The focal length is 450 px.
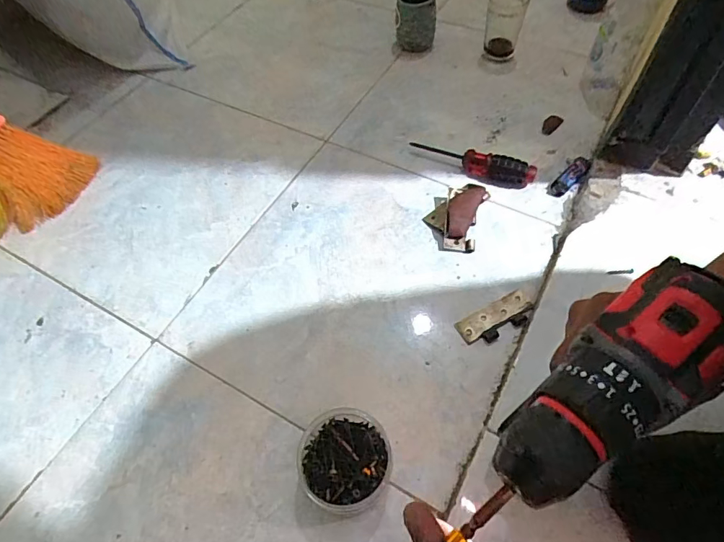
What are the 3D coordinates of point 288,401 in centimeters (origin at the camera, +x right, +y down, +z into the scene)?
(-8.3, 14.8, 51.3)

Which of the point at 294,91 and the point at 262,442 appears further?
the point at 294,91

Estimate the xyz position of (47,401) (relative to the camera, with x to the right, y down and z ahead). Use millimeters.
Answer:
(-367, 152, 531)

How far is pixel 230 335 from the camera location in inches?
22.16

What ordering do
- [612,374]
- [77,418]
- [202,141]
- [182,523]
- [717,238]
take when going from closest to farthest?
1. [612,374]
2. [182,523]
3. [77,418]
4. [717,238]
5. [202,141]

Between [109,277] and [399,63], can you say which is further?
[399,63]

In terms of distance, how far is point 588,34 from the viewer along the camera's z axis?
0.896 m

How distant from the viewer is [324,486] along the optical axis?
1.446ft

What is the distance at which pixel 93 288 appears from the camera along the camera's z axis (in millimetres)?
613

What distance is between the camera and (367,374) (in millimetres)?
524

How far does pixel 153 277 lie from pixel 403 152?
16.07 inches

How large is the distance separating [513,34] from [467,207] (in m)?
0.433

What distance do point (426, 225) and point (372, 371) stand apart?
22.5cm

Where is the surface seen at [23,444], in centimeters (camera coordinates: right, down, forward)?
(-37.6, 19.3, 50.5)

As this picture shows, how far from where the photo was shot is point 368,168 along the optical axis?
27.82 inches

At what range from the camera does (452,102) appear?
2.598ft

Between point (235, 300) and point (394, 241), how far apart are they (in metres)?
0.226

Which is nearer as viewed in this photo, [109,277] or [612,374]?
[612,374]

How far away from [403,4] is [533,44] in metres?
0.256

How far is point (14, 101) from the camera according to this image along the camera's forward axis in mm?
800

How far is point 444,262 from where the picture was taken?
0.604 m

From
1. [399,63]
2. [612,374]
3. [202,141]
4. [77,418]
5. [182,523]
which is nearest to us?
[612,374]

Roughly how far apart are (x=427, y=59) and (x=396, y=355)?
591 millimetres
